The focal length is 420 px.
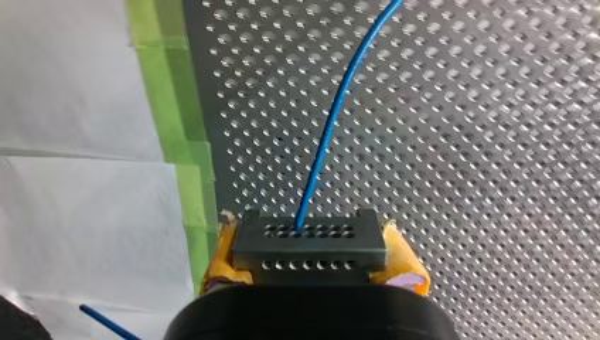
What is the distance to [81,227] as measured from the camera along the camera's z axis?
0.524 m

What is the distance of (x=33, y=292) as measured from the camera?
2.024 feet

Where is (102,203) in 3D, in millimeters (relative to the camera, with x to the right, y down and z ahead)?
(-231, 25, 495)

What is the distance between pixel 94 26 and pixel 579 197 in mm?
487

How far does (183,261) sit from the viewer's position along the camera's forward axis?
1.716 feet

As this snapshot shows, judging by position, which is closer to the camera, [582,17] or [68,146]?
[582,17]

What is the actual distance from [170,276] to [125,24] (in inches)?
12.04

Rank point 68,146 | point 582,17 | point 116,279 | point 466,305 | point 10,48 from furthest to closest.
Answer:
point 116,279
point 466,305
point 68,146
point 10,48
point 582,17

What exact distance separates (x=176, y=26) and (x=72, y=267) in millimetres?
369

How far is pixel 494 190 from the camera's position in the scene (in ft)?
1.397

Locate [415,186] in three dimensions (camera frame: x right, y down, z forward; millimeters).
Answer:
(115, 4, 433)

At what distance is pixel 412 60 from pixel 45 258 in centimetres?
52.1

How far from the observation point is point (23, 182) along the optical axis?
1.619ft

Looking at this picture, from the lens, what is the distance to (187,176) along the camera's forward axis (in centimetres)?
45.6

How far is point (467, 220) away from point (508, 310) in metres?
0.145

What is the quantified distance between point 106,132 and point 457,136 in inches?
13.80

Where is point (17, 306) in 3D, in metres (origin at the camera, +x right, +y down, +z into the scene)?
(-0.427, 0.187, 0.640)

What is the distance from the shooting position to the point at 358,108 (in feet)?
1.304

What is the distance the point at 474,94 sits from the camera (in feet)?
1.256

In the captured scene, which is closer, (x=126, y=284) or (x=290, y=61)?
(x=290, y=61)

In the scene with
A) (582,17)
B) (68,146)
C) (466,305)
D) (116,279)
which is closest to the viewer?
(582,17)

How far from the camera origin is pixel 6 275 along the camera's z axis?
60.1 centimetres

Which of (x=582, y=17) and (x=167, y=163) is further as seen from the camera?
(x=167, y=163)
